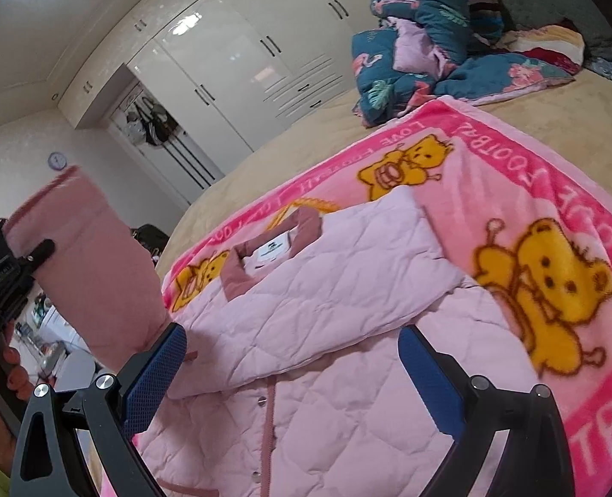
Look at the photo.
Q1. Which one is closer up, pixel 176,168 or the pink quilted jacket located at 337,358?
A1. The pink quilted jacket located at 337,358 is closer.

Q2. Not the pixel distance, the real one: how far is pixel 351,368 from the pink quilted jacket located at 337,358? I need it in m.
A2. Around 0.023 m, point to point.

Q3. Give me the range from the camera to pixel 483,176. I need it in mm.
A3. Estimated at 342 mm.

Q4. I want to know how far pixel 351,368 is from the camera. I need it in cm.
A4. Looks like 24.8 cm.

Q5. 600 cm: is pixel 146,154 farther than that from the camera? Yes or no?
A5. No

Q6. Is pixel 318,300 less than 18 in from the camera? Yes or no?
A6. Yes

